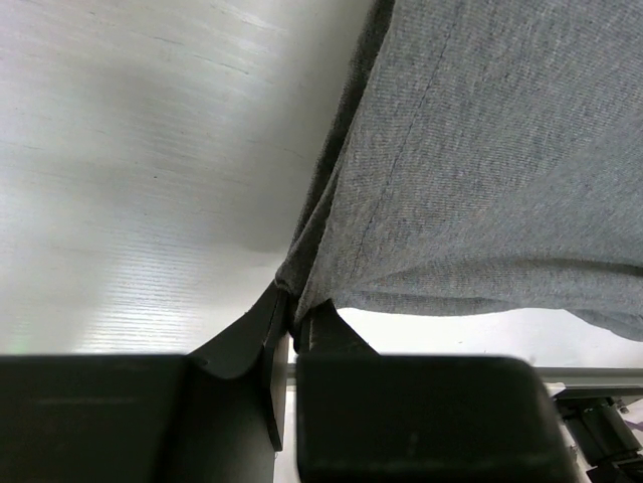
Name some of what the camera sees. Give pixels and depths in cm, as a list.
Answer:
- cloth (483, 151): 14.6 cm

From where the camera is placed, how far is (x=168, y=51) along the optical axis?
10.7 cm

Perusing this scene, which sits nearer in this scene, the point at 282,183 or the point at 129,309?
the point at 282,183

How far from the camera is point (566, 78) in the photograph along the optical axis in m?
0.131

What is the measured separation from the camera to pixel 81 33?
0.100 metres

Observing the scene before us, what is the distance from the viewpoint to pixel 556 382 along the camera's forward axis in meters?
0.033

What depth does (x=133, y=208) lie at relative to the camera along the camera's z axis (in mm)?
145

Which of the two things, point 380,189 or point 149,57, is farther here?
point 380,189

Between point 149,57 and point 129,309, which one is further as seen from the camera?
point 129,309

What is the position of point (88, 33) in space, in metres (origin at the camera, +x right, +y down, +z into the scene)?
(-0.058, -0.054, 0.101)

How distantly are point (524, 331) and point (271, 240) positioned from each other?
0.240m

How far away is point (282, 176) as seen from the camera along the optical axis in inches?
5.78

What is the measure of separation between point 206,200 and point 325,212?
4.6 cm

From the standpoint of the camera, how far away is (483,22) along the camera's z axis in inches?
4.41

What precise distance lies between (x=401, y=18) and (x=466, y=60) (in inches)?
1.07

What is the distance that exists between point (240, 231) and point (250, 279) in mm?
33

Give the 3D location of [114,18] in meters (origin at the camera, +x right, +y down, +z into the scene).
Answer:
(-0.051, -0.058, 0.099)

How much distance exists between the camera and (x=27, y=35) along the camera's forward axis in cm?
9.8
